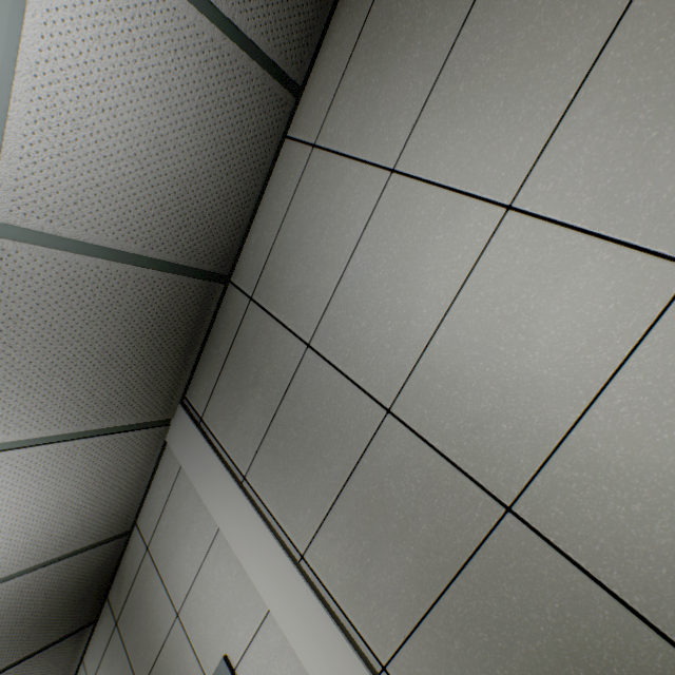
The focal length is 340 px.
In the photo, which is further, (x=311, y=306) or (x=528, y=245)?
(x=311, y=306)

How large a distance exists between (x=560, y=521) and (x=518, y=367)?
1.46ft

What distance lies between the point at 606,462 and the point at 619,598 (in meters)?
0.34

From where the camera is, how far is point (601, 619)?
90 centimetres

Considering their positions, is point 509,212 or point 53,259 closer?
point 509,212

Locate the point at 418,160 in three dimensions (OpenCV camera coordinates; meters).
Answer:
(0.31, -0.67, 1.28)

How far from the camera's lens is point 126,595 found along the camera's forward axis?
248cm

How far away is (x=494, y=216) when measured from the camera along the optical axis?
1110 millimetres

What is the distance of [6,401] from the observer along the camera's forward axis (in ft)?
4.76

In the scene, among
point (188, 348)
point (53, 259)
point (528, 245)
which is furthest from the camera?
point (188, 348)

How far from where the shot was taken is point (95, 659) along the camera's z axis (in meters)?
2.73

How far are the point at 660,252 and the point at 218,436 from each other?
200 centimetres

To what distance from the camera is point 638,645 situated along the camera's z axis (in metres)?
0.85

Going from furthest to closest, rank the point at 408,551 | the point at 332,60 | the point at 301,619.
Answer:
1. the point at 332,60
2. the point at 301,619
3. the point at 408,551

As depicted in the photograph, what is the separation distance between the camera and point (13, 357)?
1384 mm

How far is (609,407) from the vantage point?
0.91 metres

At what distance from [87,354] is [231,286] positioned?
76 cm

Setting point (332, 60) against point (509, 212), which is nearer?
point (509, 212)

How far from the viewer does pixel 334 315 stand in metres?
1.48

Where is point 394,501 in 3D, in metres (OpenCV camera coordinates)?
(0.22, 0.61, 1.26)

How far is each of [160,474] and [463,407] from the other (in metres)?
2.10

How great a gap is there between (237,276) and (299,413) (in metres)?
0.86

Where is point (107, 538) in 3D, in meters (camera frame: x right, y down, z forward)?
(-1.59, 1.38, 2.32)
